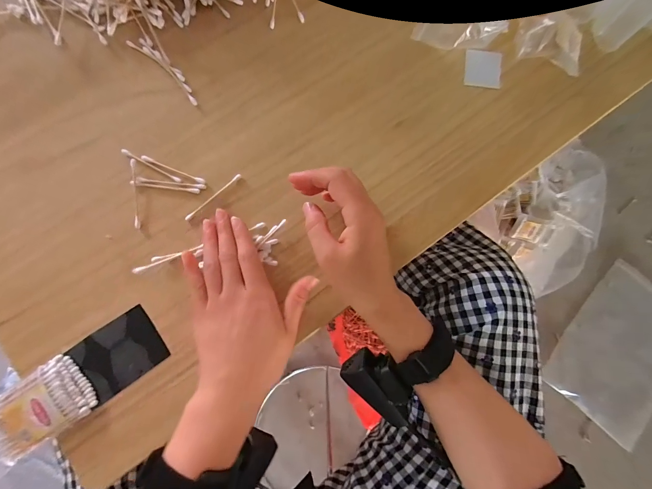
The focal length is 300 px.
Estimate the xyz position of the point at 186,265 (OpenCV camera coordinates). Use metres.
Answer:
(-0.131, 0.020, 0.285)

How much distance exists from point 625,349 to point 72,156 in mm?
1495

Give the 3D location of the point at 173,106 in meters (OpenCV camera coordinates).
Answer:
(-0.163, -0.148, 0.326)

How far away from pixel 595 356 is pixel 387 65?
4.111 ft

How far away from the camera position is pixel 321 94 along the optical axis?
33.2 centimetres

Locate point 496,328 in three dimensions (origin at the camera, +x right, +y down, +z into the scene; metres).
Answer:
(0.169, 0.084, 0.302)

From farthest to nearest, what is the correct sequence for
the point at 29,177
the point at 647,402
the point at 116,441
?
1. the point at 647,402
2. the point at 29,177
3. the point at 116,441

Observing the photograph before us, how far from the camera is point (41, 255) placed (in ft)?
1.027

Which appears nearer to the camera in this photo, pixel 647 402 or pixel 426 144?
pixel 426 144

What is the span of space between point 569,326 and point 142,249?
1.154m

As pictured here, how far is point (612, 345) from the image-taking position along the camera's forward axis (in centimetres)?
101.2

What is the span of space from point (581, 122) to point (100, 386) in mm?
569

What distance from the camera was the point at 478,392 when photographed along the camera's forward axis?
0.269 metres

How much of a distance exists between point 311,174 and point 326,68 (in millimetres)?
157

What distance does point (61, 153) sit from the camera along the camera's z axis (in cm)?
32.8

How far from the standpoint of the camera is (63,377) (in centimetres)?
28.5

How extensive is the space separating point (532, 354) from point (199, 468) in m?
0.318

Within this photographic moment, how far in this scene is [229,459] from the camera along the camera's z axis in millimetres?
222

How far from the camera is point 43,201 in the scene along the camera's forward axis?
322 mm

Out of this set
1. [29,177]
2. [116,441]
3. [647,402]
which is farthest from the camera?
[647,402]

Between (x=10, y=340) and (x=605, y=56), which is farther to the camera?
(x=605, y=56)

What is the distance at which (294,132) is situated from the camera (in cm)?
32.6
